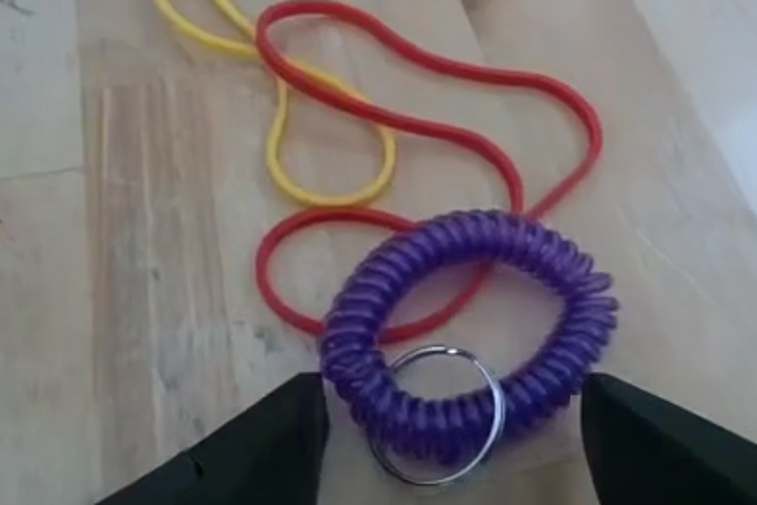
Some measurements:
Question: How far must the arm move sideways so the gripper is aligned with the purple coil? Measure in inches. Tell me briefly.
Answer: For the purple coil: 0.1 in left.

